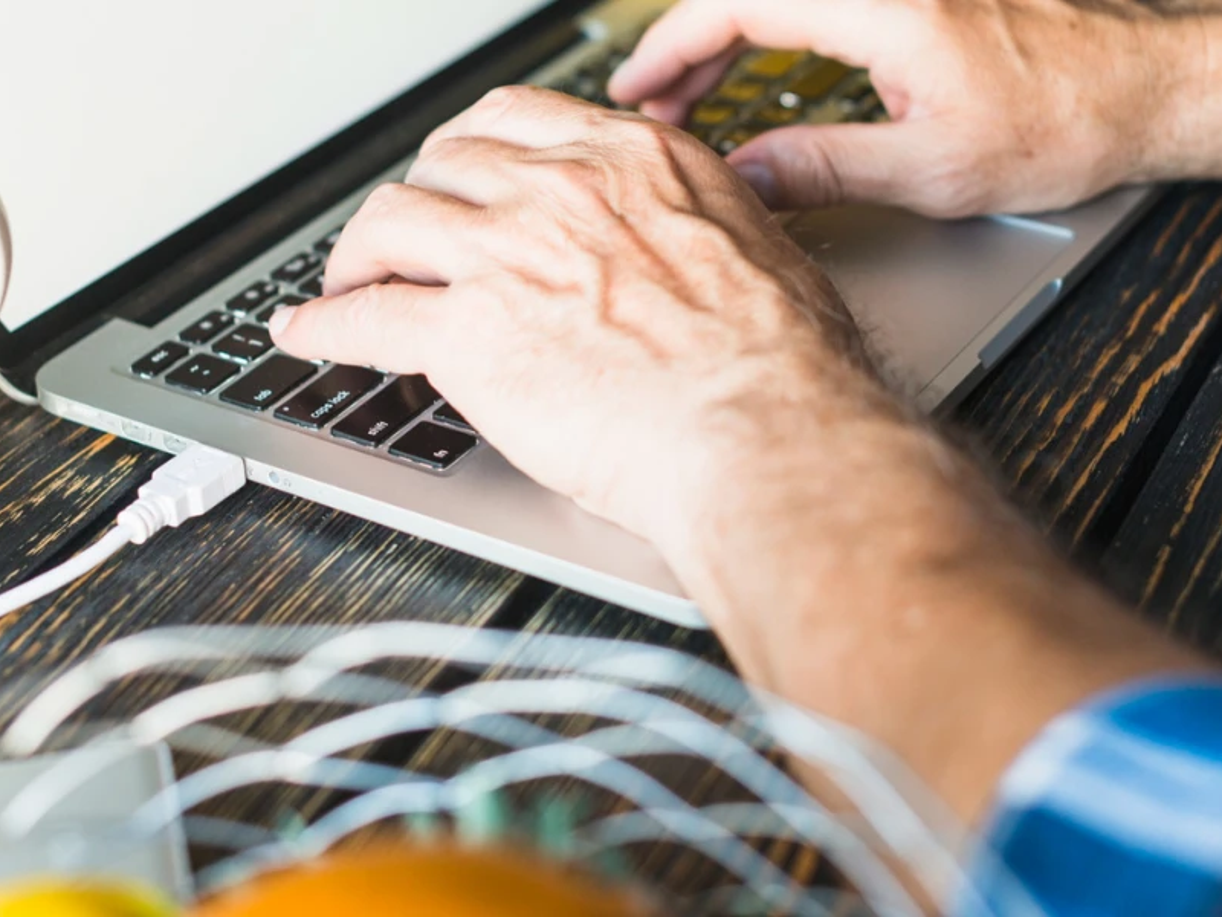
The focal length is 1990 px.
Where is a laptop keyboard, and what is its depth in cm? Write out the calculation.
Pixel: (414, 404)
Edges: (226, 404), (848, 68)
Size in pixels = √((848 - 226)² + (404 - 68)²) = 707 px
Actual size ≈ 23.4 cm
Distance from the camera = focal length · actual size / size in pixels = 1990 · 23.4 / 707 = 65.9 cm
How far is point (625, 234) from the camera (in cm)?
60.4
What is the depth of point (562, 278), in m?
0.593
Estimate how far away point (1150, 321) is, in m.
0.650
